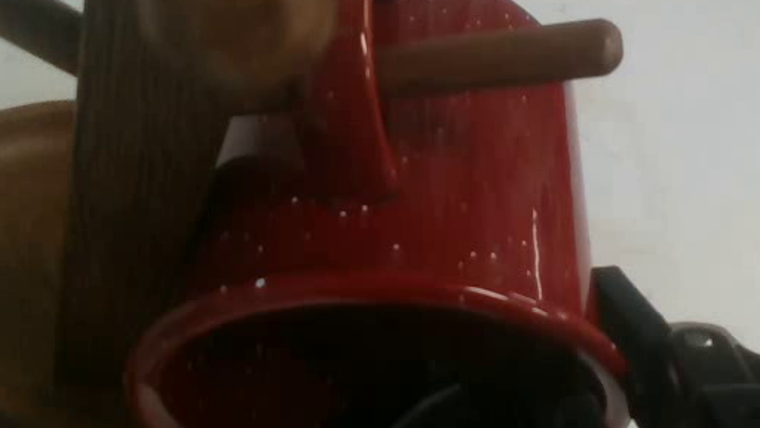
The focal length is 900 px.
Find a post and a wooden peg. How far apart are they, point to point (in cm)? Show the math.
Post: at (134, 199), depth: about 15.9 cm
Wooden peg: at (505, 58), depth: about 13.8 cm
Difference in the image plane: about 6.7 cm
Depth difference = 15.9 - 13.8 = 2.1 cm
Straight-line distance = sqrt(difference in the image plane^2 + depth difference^2) = sqrt(6.7^2 + 2.1^2) = 7.0 cm
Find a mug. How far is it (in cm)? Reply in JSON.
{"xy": [451, 199], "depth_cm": 14.1}
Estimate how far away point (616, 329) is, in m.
0.15
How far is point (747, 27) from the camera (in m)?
0.43
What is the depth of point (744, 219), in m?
0.37
